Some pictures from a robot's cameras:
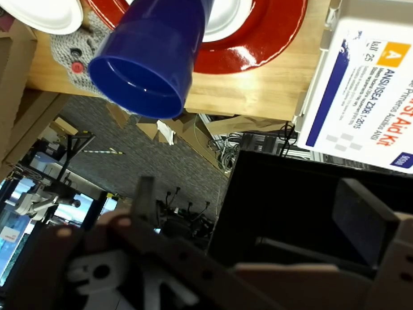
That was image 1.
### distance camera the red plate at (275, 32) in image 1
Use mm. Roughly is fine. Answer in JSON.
{"estimate_mm": 346}

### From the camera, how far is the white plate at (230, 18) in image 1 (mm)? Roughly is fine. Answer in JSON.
{"estimate_mm": 356}

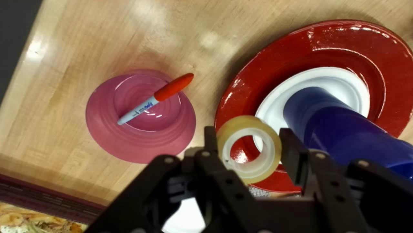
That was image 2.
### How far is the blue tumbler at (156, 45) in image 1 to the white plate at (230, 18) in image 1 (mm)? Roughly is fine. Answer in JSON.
{"estimate_mm": 141}

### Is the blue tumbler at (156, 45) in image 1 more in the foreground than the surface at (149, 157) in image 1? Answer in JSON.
{"estimate": true}

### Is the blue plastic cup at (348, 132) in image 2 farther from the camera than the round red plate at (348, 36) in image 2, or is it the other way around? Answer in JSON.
{"estimate": "round red plate"}

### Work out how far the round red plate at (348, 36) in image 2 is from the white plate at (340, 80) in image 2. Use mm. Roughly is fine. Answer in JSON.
{"estimate_mm": 55}

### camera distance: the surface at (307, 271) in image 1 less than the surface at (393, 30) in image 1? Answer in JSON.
{"estimate": true}

